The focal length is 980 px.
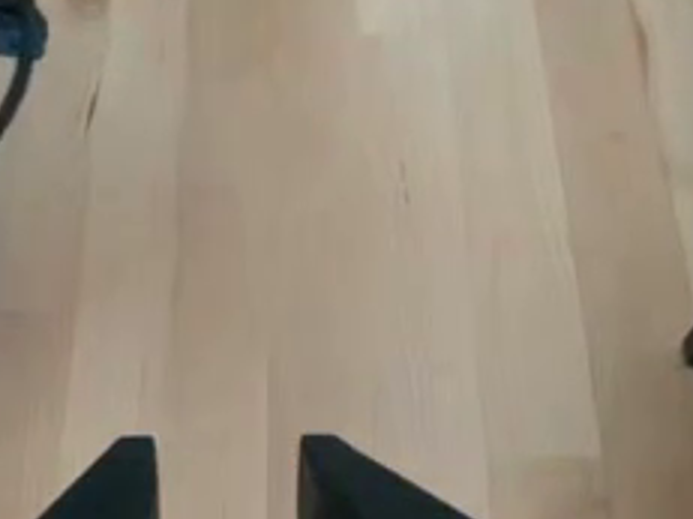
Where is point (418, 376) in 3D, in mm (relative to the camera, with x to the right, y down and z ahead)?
(30, 53, 448)

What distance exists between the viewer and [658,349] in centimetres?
45.9

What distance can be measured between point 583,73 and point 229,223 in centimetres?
19.9

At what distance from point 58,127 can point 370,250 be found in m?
0.185

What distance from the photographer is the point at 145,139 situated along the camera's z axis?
0.516m

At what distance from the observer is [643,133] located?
0.521 m

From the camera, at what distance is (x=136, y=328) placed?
457 mm

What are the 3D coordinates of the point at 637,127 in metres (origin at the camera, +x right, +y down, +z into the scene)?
(0.139, -0.064, 0.523)

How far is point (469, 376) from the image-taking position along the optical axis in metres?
0.449

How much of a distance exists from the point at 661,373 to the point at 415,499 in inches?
15.25

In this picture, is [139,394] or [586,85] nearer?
[139,394]

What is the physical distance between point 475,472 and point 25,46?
0.279m

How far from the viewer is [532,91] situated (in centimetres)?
53.4

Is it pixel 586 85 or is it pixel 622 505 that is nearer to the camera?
pixel 622 505

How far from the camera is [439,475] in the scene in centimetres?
42.5

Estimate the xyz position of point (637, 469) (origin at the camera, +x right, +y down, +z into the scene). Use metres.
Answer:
(0.117, 0.088, 0.430)

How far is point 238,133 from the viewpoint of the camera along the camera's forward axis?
0.519 m

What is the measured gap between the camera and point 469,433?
0.435 m

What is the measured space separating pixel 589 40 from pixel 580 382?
0.198 metres

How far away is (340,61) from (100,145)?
13.8 cm
